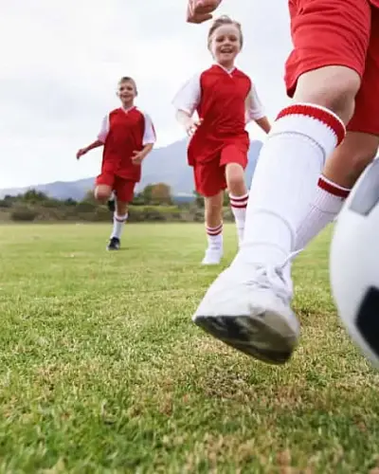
Estimate the child in red jersey seen at (221, 132)'s real width, not how big it looks in the image. Tell me briefly.
Answer:
The child in red jersey seen at (221, 132): about 1.2 feet.
From where this photo was taken, how far away is the white sock seen at (287, 180)? Tell me briefly.
Answer:
The depth is 4.7 feet.
To pick up the white sock seen at (287, 180), how wide is it across? Tell me briefly.
Answer:
About 0.3 feet, judging by the image.
Tell which of the white sock cuff seen at (311, 125) and the child in red jersey seen at (221, 132) is physically bigger. Tell me briefly.
Answer:
The child in red jersey is the bigger object.
Could you estimate how far the white sock cuff seen at (311, 125) is from the camera? Tell me briefly.
Answer:
Maybe 4.8 feet.
